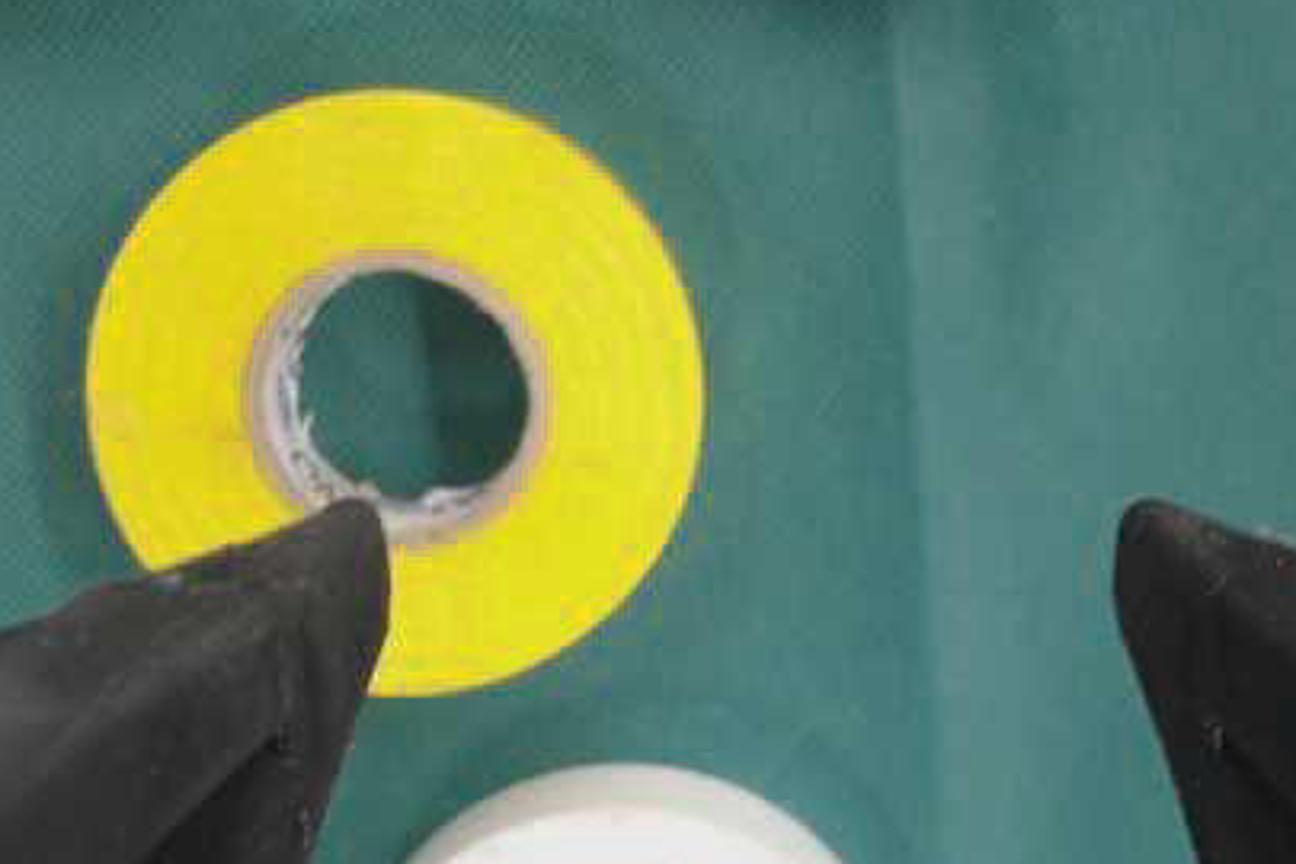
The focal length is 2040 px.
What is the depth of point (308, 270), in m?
0.248
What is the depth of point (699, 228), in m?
0.269
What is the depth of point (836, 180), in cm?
26.8
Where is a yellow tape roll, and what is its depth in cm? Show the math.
Location: (456, 190)
Edge pixels: (137, 229), (669, 529)
Apparent size = sqrt((669 - 137)^2 + (529 - 229)^2) = 611 px
Physical size: about 7.5 cm
Distance from the camera = focal length * physical size / apparent size = 2040 * 7.5 / 611 = 25.0 cm
